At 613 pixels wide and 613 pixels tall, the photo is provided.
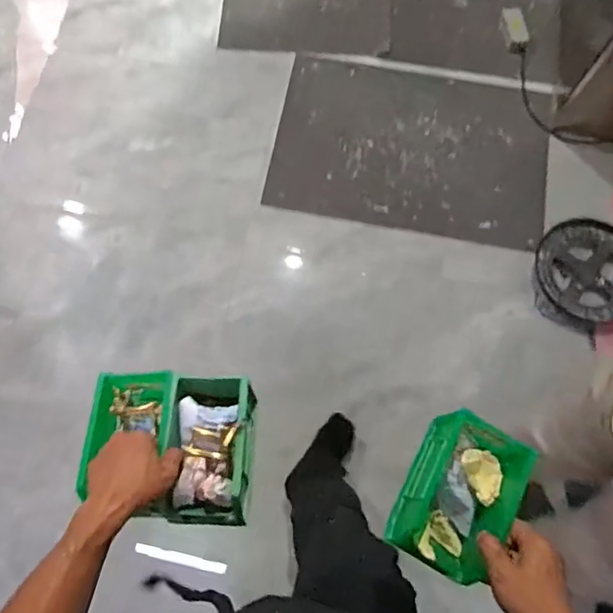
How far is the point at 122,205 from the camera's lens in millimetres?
1636

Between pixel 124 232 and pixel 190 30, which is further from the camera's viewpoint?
pixel 190 30

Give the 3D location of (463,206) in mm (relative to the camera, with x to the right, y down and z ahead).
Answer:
(489, -314, 1697)

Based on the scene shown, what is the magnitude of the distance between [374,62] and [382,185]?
44.7cm

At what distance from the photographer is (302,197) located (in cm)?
169.2

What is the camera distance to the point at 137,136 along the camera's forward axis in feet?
5.64

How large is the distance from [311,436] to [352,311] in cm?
35.1

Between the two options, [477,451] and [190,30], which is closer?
[477,451]

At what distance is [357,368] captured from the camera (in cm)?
143.6

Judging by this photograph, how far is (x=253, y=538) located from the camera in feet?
4.08

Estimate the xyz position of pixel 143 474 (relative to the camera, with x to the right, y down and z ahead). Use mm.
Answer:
(-177, 181, 577)

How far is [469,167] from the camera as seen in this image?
1.71 metres

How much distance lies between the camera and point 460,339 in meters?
1.49

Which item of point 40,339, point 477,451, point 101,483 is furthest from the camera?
point 40,339

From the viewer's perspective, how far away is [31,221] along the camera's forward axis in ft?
5.21

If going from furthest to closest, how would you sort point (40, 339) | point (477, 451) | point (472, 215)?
point (472, 215), point (40, 339), point (477, 451)

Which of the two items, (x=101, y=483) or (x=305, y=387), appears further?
(x=305, y=387)

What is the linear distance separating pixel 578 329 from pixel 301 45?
4.128 feet

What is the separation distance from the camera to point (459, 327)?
4.919 ft

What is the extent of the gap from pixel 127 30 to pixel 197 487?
5.470 ft

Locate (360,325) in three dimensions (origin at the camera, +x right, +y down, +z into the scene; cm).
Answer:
(14.5, 4.9, 146.3)

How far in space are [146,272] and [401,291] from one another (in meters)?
0.74

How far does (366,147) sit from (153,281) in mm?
783
